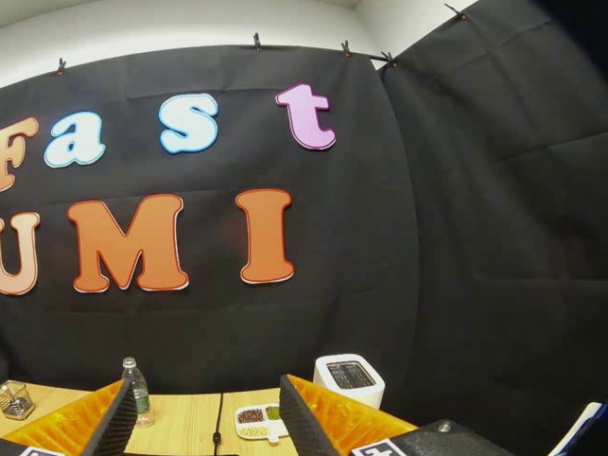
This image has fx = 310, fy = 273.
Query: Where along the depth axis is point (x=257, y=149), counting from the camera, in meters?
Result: 0.845m
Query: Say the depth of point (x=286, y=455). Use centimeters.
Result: 43.2cm
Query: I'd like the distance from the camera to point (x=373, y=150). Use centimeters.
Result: 96.5cm
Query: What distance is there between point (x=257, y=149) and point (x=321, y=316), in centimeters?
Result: 57.8cm
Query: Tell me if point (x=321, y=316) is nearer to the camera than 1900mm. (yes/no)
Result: yes
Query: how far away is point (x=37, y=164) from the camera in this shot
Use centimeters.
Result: 64.2cm
